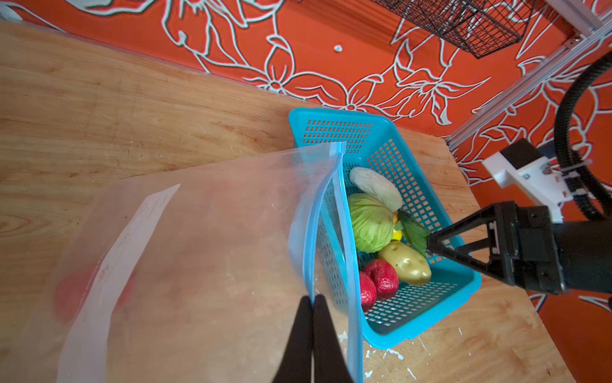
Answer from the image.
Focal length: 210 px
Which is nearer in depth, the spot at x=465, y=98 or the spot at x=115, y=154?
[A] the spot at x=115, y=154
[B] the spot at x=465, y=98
[A] the spot at x=115, y=154

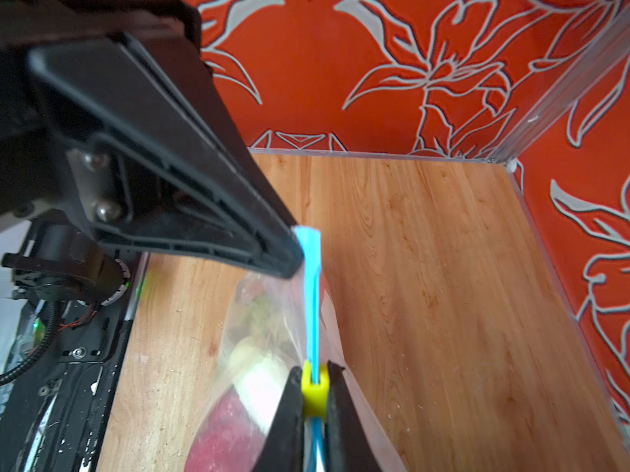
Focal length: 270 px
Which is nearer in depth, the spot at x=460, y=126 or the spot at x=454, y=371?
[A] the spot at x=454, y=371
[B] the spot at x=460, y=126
[A] the spot at x=454, y=371

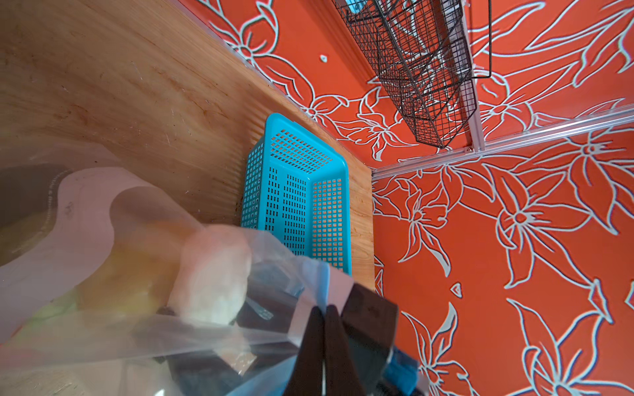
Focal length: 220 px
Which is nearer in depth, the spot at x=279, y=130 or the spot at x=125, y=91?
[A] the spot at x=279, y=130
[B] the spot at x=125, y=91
[B] the spot at x=125, y=91

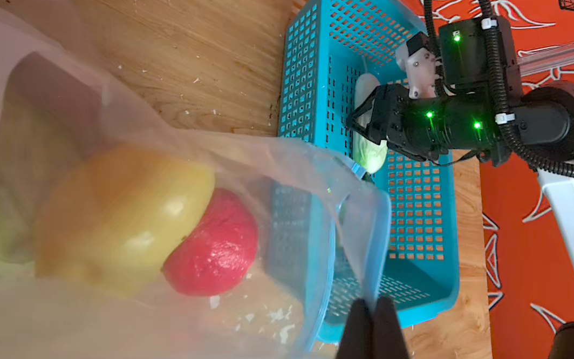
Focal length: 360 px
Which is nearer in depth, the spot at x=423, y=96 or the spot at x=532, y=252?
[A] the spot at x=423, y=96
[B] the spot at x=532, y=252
[A] the spot at x=423, y=96

